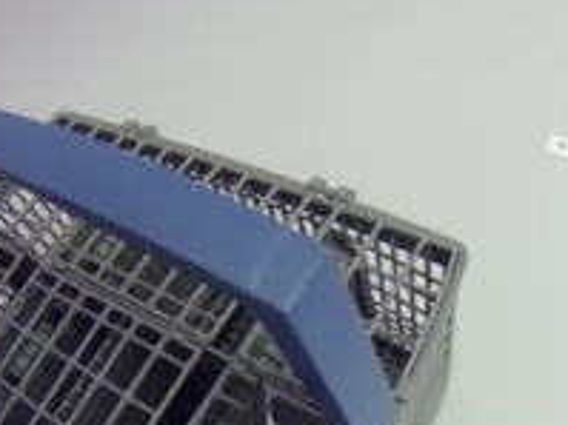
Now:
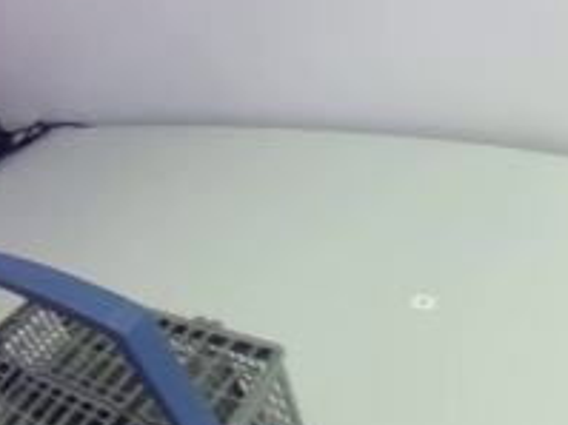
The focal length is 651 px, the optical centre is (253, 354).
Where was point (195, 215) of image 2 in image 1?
[241, 5]
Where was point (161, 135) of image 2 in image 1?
out of view
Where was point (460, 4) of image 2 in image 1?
out of view
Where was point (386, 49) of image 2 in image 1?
out of view
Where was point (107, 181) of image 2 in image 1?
out of view
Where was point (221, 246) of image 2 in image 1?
[282, 47]
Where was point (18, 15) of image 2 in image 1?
out of view
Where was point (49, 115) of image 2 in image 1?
out of view
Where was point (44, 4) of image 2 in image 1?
out of view
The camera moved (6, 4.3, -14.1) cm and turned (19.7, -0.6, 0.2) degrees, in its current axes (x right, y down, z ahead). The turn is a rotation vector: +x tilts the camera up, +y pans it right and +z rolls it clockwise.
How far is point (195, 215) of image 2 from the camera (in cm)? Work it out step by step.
In image 1: (241, 5)
Lens distortion: too large to triangulate
Depth by eye ≈ 71.4 cm
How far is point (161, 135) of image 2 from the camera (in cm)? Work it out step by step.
In image 1: out of view, so can't triangulate
Depth by eye ≈ 90.4 cm
